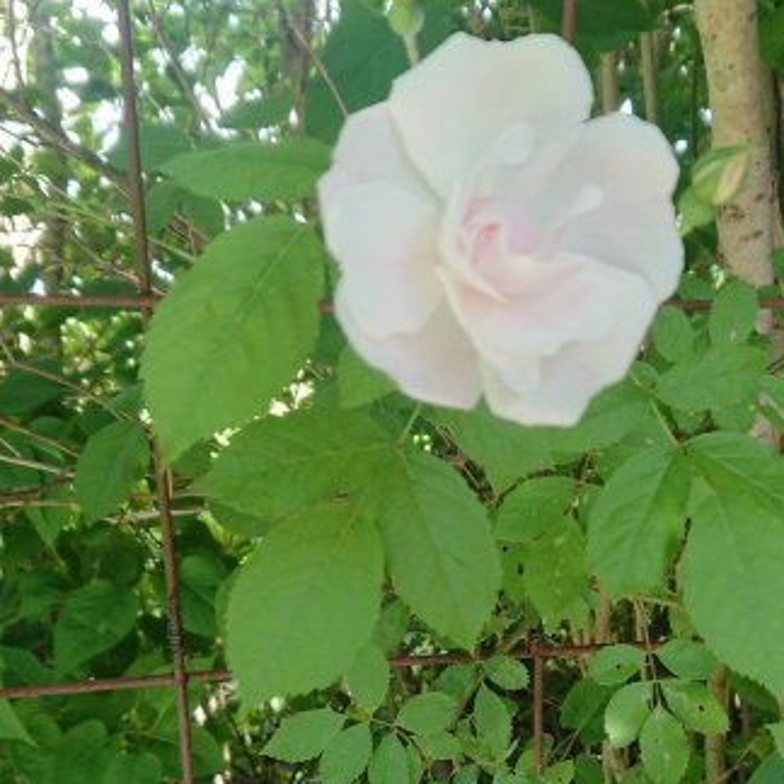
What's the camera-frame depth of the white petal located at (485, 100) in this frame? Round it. 15 in
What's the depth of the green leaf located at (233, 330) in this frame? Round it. 16 in
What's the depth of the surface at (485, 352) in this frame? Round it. 14 in
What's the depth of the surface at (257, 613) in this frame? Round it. 17 in
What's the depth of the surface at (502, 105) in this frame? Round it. 15 in
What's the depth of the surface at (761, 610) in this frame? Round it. 17 in
